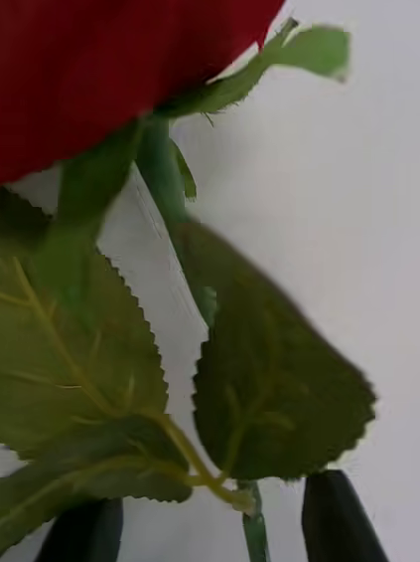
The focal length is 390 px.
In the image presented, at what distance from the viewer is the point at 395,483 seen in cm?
19.1

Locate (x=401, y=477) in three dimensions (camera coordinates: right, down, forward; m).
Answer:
(0.097, 0.100, 0.193)

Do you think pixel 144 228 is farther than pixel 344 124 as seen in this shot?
No

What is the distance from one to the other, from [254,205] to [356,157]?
6.2 centimetres

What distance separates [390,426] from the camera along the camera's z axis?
0.19m

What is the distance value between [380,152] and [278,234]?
0.07 metres

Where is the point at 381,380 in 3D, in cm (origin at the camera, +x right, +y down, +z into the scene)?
(8.1, 4.7, 18.1)

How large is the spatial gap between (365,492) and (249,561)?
69mm

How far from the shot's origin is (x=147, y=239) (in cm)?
11.5

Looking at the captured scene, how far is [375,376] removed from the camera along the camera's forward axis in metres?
0.18

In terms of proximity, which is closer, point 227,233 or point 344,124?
point 227,233

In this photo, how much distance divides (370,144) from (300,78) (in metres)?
0.05

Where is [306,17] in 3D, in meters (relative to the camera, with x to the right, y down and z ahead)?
(0.037, -0.101, 0.148)

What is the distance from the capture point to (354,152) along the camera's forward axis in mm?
165

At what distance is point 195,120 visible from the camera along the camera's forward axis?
123 mm

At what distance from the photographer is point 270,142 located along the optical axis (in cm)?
14.0

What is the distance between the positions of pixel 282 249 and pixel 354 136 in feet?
0.21

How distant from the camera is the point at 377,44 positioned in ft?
0.57

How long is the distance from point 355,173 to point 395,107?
0.04m

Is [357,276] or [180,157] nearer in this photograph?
[180,157]

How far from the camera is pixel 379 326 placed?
17.9 centimetres
